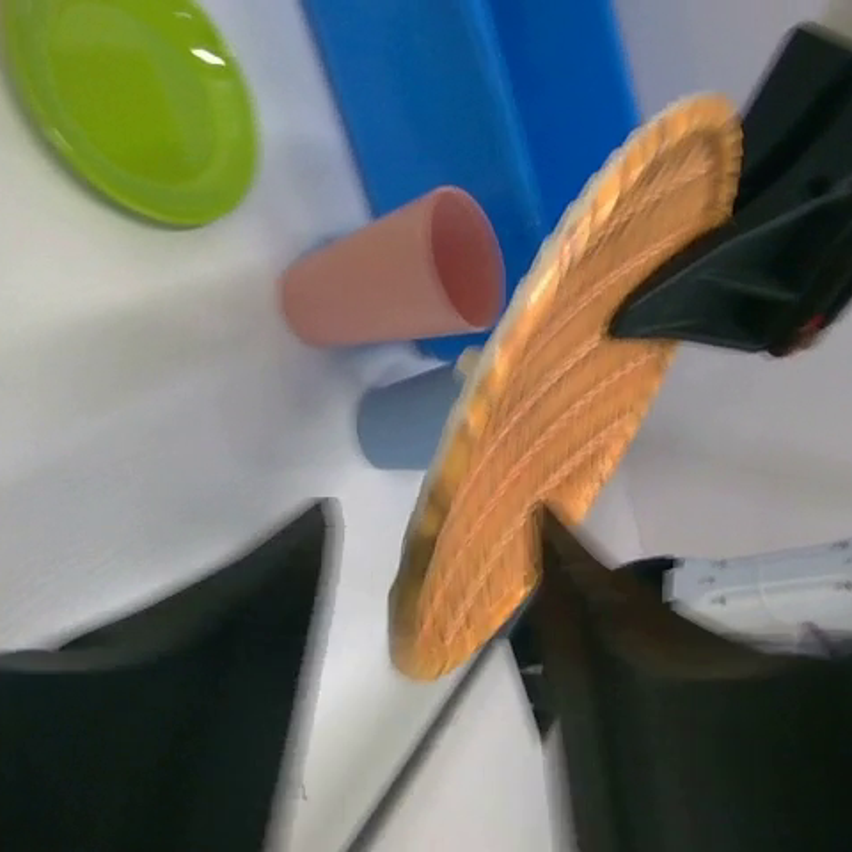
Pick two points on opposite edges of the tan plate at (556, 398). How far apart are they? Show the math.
Real span ≈ 15.9 cm
Edges: (402, 669), (724, 99)
Span in pixels = √((724 − 402)² + (669 − 99)²) = 655 px
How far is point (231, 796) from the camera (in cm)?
8.0
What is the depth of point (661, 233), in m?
0.206
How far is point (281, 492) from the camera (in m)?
0.438
